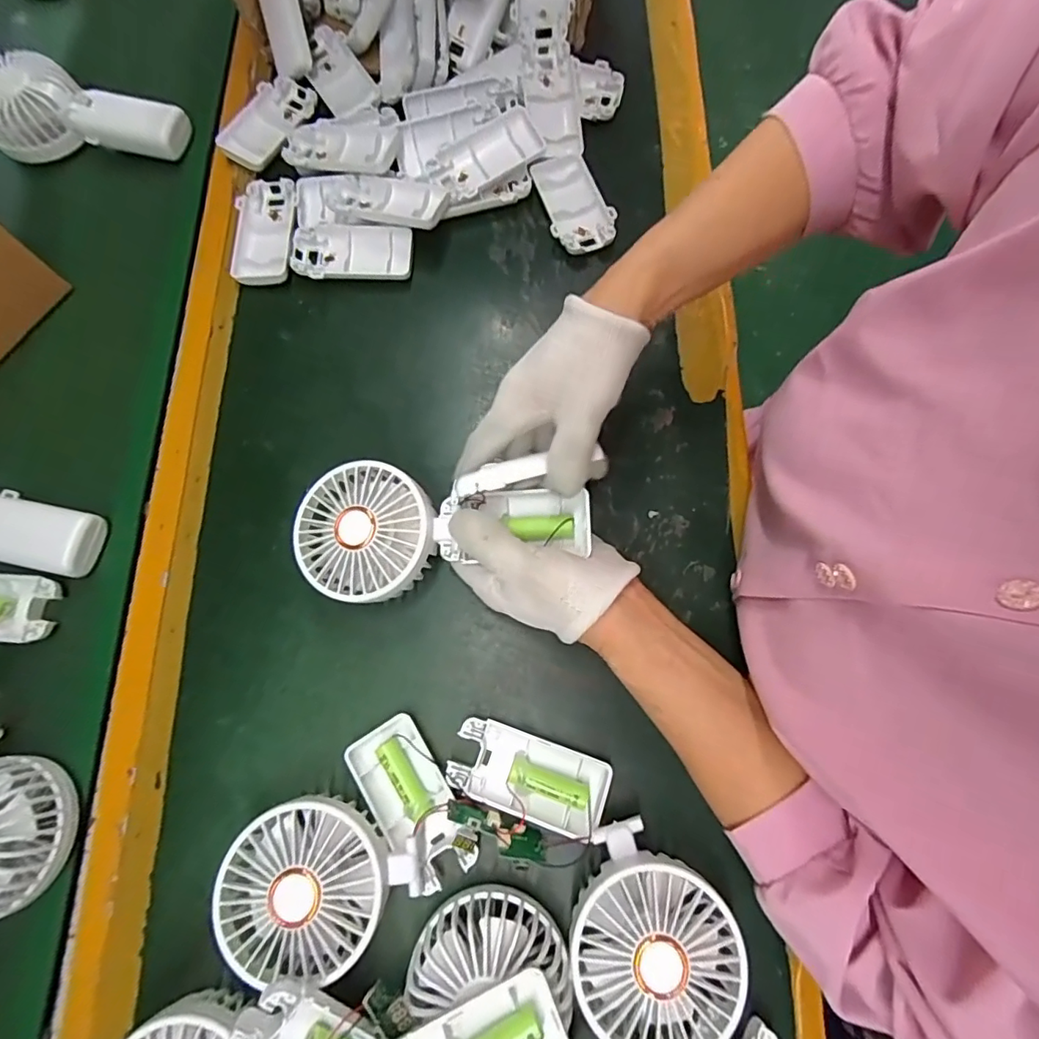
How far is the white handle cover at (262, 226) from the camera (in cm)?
44.7
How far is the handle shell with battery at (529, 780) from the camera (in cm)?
33.2
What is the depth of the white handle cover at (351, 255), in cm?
43.9
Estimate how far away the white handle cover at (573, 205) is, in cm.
44.8
